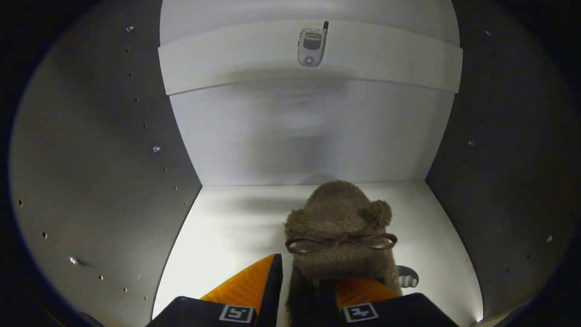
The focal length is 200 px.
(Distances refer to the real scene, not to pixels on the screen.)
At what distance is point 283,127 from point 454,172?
8.29 inches

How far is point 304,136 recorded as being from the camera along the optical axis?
0.691 feet

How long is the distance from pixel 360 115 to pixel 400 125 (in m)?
0.051

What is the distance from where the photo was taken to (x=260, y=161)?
0.231 metres

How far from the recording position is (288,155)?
22.6 centimetres

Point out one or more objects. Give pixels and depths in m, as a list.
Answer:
- small silver flip phone (311, 46): 0.152 m
- shoe cabinet (224, 232): 0.185 m
- shelf (394, 60): 0.151 m

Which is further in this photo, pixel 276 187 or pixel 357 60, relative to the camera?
pixel 276 187

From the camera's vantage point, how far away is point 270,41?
0.150 m

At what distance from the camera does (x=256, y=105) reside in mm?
191

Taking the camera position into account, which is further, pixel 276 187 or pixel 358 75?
pixel 276 187

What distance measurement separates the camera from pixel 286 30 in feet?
0.467

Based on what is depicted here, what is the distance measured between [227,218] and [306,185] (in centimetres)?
10.4

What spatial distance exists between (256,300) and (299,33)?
221mm

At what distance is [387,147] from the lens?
0.213 meters

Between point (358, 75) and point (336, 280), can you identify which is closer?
point (336, 280)

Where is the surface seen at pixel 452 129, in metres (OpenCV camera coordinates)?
(0.191, -0.051, 0.178)

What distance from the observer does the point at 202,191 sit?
9.53 inches

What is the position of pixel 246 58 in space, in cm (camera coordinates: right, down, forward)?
(-4.2, -11.3, 16.1)
